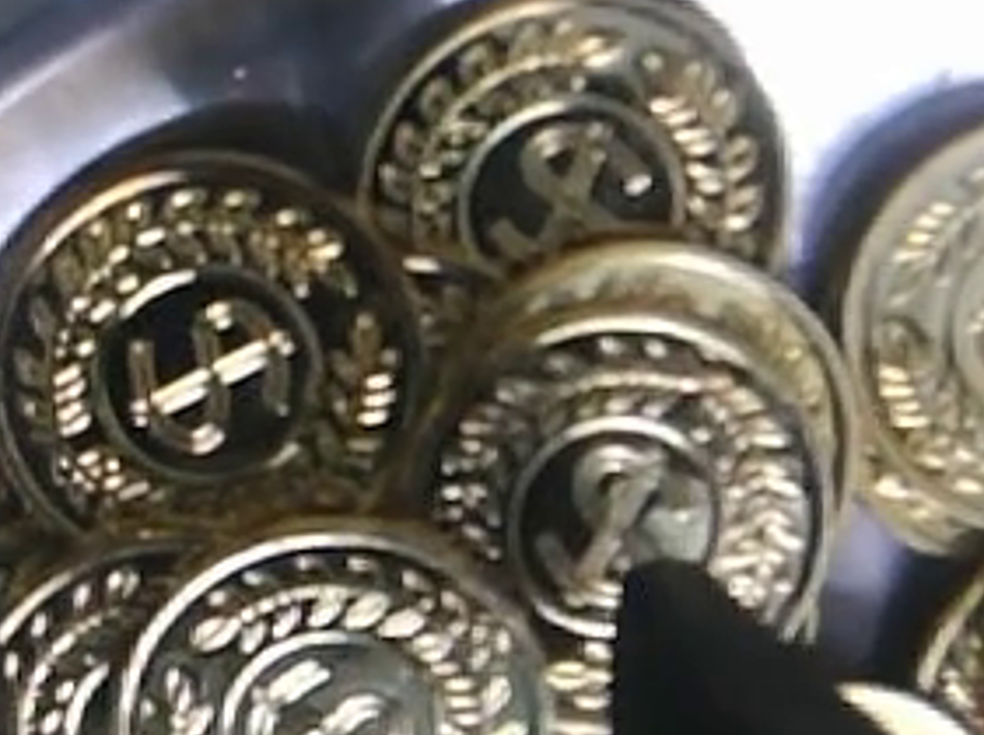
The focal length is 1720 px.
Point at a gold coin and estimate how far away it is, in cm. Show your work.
Pixel: (583, 106)
Opposite edges: (377, 130), (772, 114)
Size in the image = √((772 - 377)² + (130 - 114)²) = 395 px
Physical size ≈ 3.1 cm
Depth = focal length × physical size / size in the image = 1720 × 3.1 / 395 = 13.5 cm
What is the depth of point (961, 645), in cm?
13.9
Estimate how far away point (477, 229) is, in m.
0.133
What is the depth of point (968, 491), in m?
0.137
